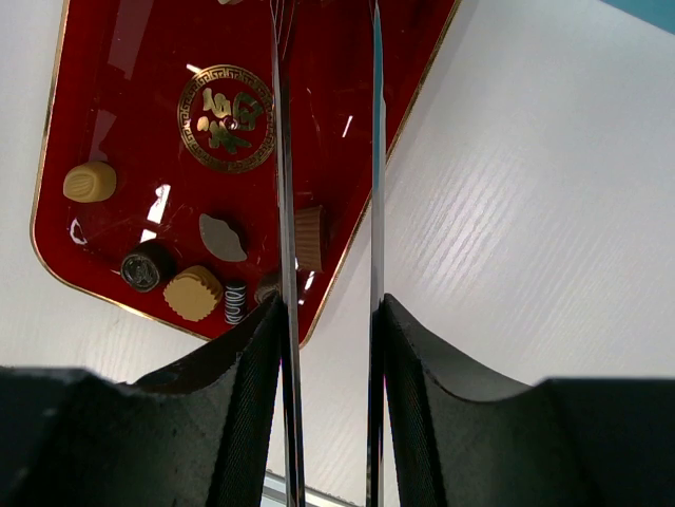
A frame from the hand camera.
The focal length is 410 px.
Q: Between the point at (64, 299) and the point at (628, 129), which is at greater depth?
A: the point at (64, 299)
Q: Tell me how far into the scene the tray at (116, 116) sits, measured from the camera.
A: 222mm
Q: Determine whether the point at (650, 247) is located at a distance greater than 320mm from the camera. Write 1 for yes and 0 for no.
A: 0
